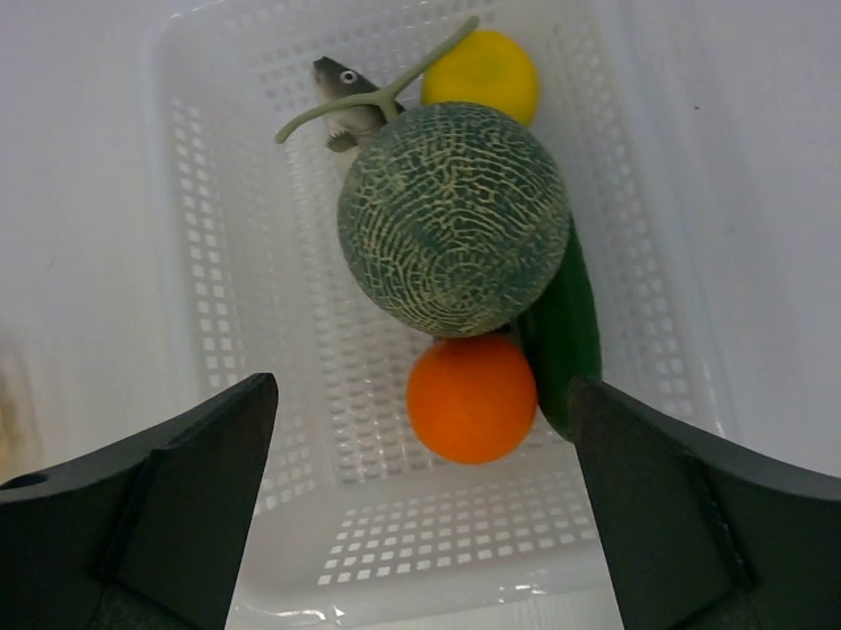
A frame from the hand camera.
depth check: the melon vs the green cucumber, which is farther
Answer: green cucumber
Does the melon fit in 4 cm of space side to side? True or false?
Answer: false
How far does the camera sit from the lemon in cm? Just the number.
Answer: 30.3
